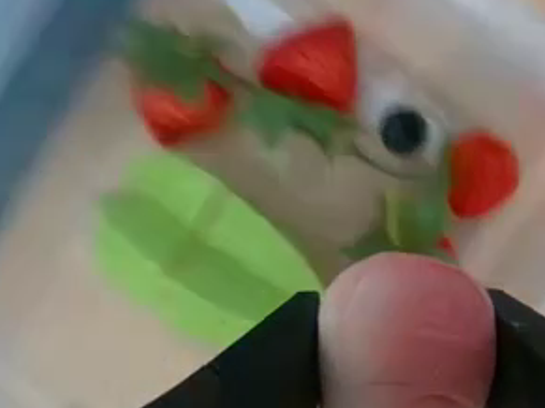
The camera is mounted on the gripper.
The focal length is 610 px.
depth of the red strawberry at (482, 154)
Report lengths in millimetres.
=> About 184 mm.
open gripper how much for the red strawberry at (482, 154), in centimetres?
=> roughly 2 cm
